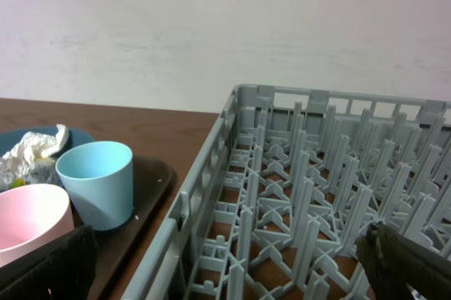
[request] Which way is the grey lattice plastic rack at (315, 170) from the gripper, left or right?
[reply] Right.
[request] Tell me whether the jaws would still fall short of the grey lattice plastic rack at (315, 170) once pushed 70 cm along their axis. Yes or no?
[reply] No.
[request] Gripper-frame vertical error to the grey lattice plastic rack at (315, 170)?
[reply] 12.4 cm down.
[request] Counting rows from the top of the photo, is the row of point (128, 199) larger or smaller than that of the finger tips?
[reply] Smaller.
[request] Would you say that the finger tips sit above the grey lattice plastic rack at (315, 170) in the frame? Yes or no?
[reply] No.
